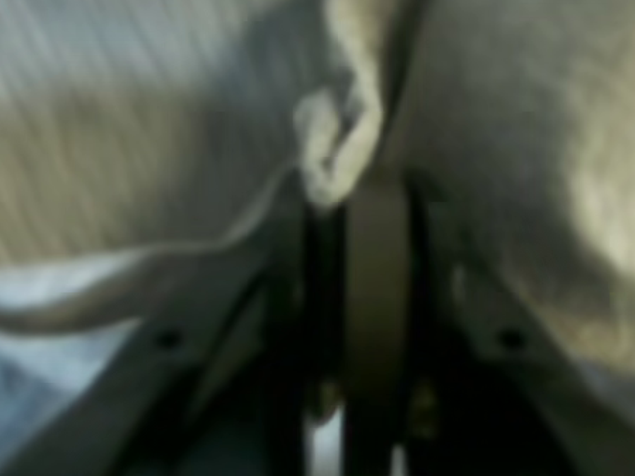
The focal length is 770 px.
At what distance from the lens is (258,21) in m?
0.122

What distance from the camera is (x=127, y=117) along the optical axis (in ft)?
0.413

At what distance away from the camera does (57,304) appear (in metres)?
0.124

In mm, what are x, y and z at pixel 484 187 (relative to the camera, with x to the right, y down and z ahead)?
(25, -8, 116)

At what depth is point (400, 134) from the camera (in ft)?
0.395

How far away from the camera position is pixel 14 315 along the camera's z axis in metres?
0.125

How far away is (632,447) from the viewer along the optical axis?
6.8 centimetres

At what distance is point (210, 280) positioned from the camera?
0.321 ft

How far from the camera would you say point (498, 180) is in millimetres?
114

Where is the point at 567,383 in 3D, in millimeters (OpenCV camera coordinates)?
(25, 15, 76)

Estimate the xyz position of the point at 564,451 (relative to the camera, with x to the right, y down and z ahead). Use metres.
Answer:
(0.022, 0.019, 0.067)

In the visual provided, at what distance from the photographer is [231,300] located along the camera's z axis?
93 mm
